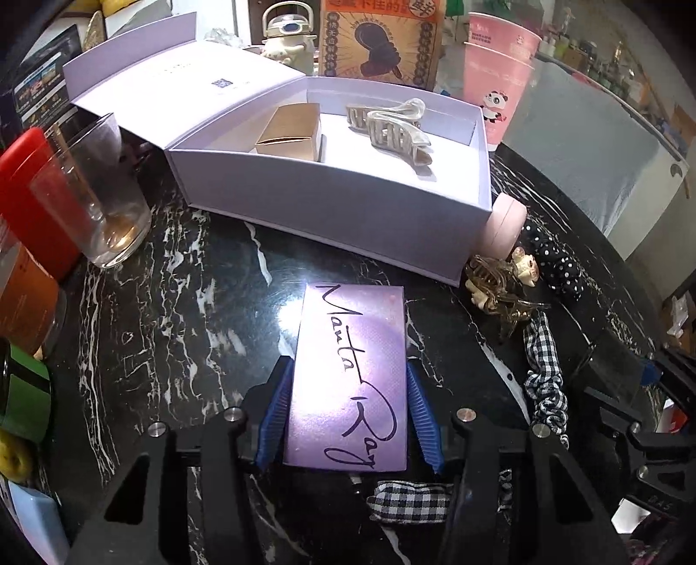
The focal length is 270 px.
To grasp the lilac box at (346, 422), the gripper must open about 47 mm.
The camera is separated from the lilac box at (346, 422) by 98 mm.
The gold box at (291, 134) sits 175 mm from the camera.
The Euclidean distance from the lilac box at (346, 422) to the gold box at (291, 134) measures 195 mm.
